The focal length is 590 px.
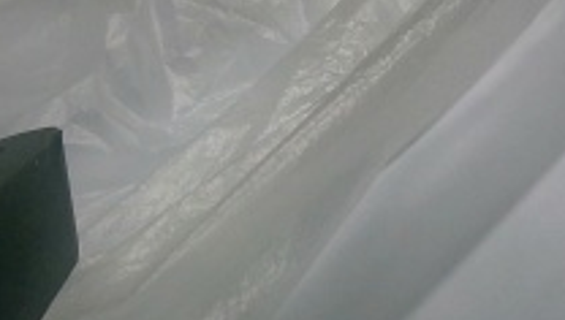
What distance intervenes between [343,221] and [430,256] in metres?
0.022

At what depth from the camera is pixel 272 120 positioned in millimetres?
165

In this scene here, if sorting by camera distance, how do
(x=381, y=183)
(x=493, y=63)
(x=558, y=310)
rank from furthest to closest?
1. (x=493, y=63)
2. (x=381, y=183)
3. (x=558, y=310)

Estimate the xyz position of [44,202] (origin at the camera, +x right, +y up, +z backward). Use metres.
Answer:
(-0.034, -0.006, -0.084)

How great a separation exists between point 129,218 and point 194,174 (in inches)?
0.79

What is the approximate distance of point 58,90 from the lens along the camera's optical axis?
0.176 metres

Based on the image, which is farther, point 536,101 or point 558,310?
point 536,101

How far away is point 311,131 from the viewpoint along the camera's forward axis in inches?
6.34

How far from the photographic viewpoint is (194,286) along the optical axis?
0.131 meters

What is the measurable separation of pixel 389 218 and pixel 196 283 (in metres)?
0.049

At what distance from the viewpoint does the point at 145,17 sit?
0.646 ft

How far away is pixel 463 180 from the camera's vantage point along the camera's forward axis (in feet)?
0.501

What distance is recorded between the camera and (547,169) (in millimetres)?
155

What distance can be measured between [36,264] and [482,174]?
0.113 m

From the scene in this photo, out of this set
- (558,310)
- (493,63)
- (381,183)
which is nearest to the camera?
(558,310)

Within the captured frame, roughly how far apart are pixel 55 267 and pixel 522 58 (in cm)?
15.6

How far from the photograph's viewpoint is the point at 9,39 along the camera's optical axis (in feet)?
0.635

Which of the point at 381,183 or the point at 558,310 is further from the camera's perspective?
the point at 381,183

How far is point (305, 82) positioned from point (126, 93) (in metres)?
0.053

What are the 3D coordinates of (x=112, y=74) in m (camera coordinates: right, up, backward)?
(-0.051, 0.026, -0.180)

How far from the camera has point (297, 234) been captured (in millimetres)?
138

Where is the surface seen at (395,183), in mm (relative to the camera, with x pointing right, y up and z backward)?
(29, -6, -152)

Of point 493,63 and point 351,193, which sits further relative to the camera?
point 493,63
